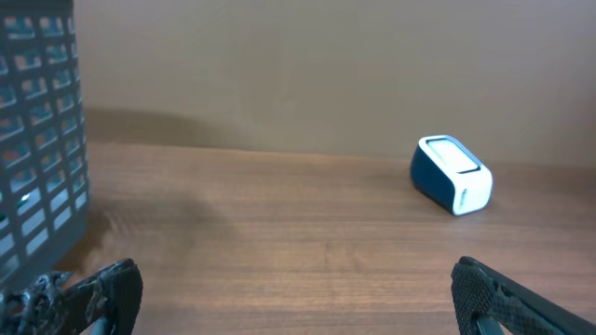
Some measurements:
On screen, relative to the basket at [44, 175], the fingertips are lower.
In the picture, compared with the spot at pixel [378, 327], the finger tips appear higher.
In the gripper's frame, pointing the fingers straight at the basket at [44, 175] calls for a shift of 23.6 cm to the left and 5.6 cm down.
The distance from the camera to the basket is 27.8 cm.
